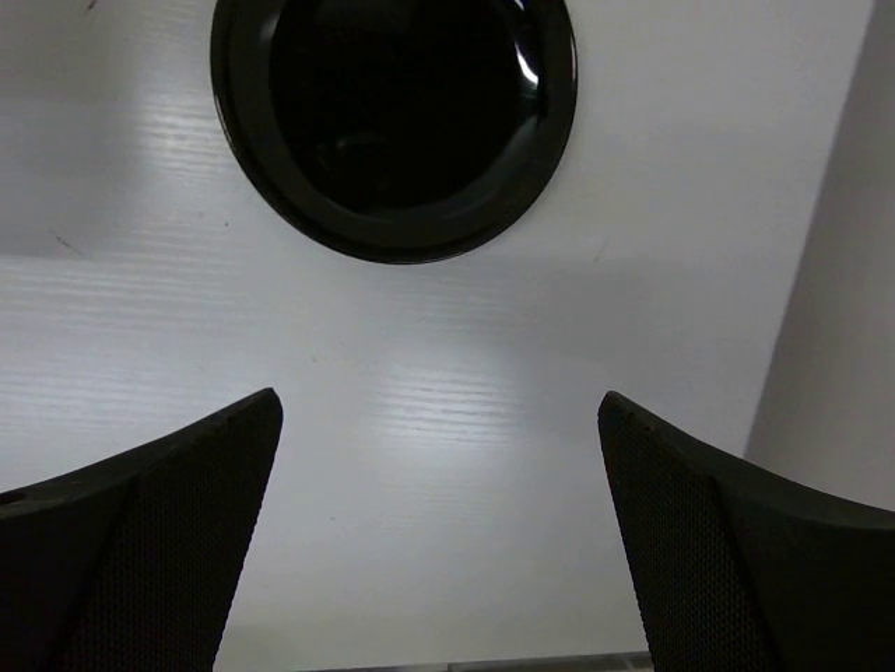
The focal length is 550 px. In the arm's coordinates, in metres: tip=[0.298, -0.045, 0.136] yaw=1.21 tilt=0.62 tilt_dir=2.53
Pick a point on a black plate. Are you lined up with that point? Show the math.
Black plate: at (402, 126)
Going straight down, the gripper lands at: (405, 301)
Error right in the picture: about 0.000 m
Error up in the picture: about 0.080 m
Picture right, in the arm's axes = (cos(yaw), sin(yaw)) = (cos(1.21), sin(1.21)) = (0.353, 0.936)
Picture up, in the arm's axes = (-sin(yaw), cos(yaw)) = (-0.936, 0.353)
Move = error right * picture right + error up * picture up = 0.000 * (0.353, 0.936) + 0.080 * (-0.936, 0.353) = (-0.075, 0.028) m
New position = tip + move = (0.298, -0.045) + (-0.075, 0.028) = (0.223, -0.017) m
Distance to move = sqrt((-0.075)^2 + 0.028^2) = 0.080 m
Lined up (within 0.02 m)? 0.080 >= 0.02, so no
